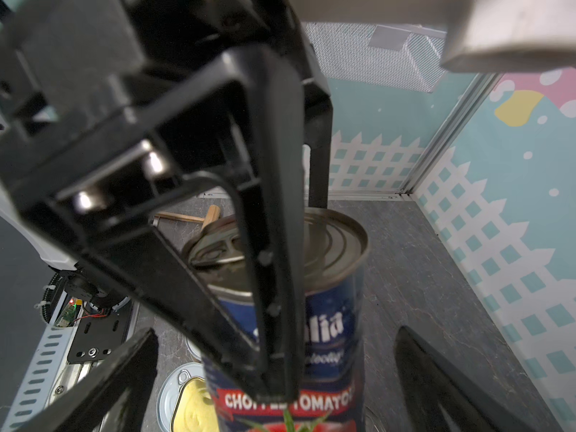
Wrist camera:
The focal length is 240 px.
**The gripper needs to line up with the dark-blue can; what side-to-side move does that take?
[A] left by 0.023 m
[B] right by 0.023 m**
B

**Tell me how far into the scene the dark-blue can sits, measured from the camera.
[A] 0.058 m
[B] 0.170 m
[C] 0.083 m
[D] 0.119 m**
C

